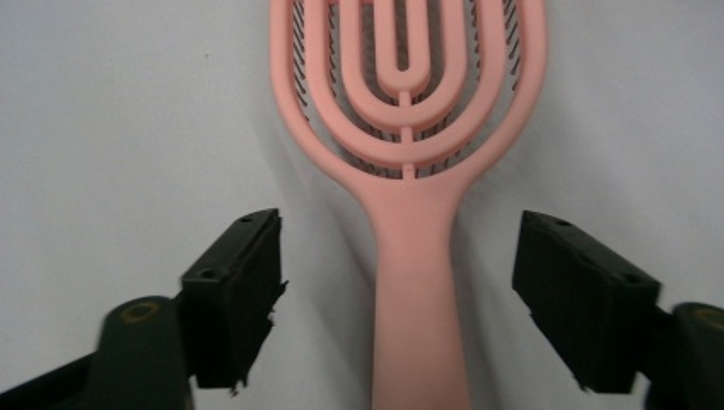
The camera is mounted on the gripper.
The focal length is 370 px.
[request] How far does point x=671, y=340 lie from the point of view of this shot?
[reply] Approximately 6.0 centimetres
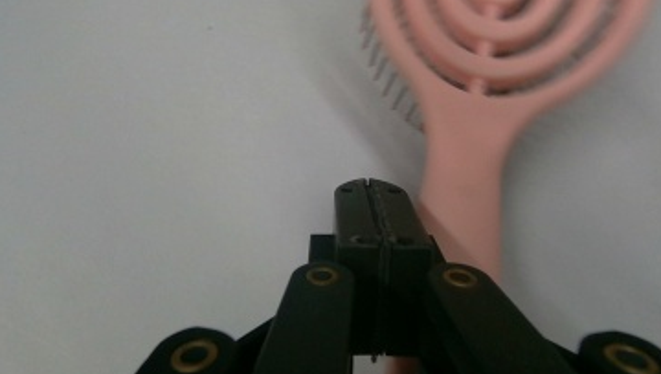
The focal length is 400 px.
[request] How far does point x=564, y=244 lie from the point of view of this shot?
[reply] Approximately 11.8 centimetres
